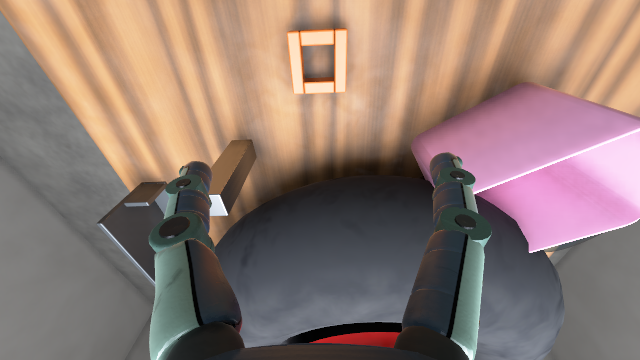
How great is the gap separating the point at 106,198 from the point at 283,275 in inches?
70.67

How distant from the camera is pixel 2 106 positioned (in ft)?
3.60

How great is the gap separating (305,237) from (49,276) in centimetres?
220.7

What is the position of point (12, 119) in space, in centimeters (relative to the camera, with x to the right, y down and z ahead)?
(-154.7, -30.4, 113.7)

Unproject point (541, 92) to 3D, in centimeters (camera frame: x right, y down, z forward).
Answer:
(22.7, -9.0, 23.1)

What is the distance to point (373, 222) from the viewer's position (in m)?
0.22

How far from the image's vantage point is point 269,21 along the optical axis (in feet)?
0.77

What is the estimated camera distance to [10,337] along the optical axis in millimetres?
1280

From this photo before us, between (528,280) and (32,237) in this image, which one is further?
(32,237)

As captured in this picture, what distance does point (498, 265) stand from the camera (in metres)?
0.22

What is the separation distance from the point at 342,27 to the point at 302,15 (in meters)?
0.04

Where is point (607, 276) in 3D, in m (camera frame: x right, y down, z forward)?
(1.801, 0.605, 1.416)

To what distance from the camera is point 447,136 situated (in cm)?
26.4

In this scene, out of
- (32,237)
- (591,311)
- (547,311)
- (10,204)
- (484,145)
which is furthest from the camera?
(591,311)

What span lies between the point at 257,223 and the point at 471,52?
30.6 centimetres

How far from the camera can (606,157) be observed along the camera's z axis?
0.707 feet

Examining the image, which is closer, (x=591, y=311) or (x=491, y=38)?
(x=491, y=38)

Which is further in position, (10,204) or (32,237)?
(32,237)

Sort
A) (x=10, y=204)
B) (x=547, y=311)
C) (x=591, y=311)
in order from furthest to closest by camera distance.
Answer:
(x=591, y=311)
(x=10, y=204)
(x=547, y=311)

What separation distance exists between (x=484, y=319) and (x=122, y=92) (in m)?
0.48

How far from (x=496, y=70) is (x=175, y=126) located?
0.40 m

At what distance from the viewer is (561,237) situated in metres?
0.23

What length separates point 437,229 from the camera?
0.06m
